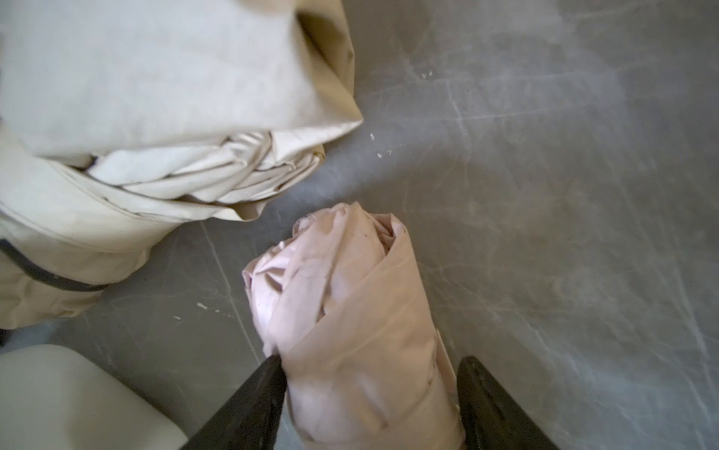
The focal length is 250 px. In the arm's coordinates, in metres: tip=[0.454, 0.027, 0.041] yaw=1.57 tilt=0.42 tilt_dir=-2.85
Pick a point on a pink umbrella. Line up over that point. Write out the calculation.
Pink umbrella: at (351, 312)
Spot straight below the gripper: (368, 370)
Error right in the picture ≈ -0.004 m
Error up in the picture ≈ 0.026 m
Picture right, in the arm's axes = (cos(yaw), sin(yaw)) = (cos(1.57), sin(1.57)) = (0.001, 1.000)
Picture up, in the arm's axes = (-sin(yaw), cos(yaw)) = (-1.000, 0.001)
Move = error right × picture right + error up × picture up = -0.004 × (0.001, 1.000) + 0.026 × (-1.000, 0.001) = (-0.026, -0.004) m
Goal = tip + move = (0.454, 0.027) + (-0.026, -0.004) = (0.428, 0.023) m
Distance to move = √((-0.026)² + (-0.004)²) = 0.026 m
Lined up to begin with (within 0.02 m)? 0.026 ≥ 0.02, so no
